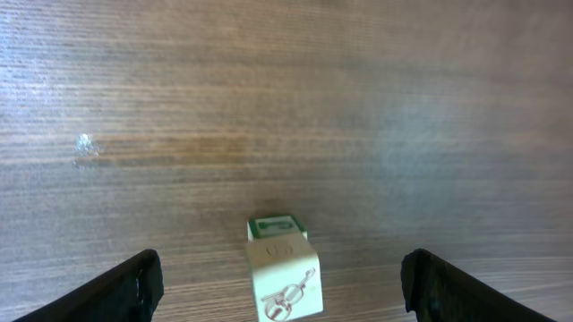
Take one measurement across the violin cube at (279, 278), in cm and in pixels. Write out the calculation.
Physical size ≈ 2.9 cm
Edges: (253, 282), (320, 272)
Size in pixels = sqrt((320 - 253)^2 + (282 - 272)^2) = 68 px
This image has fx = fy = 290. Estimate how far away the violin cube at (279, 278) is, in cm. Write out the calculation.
Depth = focal length * physical size / size in pixels = 290 * 2.9 / 68 = 12.4 cm
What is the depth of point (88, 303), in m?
0.06
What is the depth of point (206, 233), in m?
0.17
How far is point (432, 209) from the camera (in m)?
0.21
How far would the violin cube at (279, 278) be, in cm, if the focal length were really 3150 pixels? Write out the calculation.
Depth = focal length * physical size / size in pixels = 3150 * 2.9 / 68 = 134.3 cm
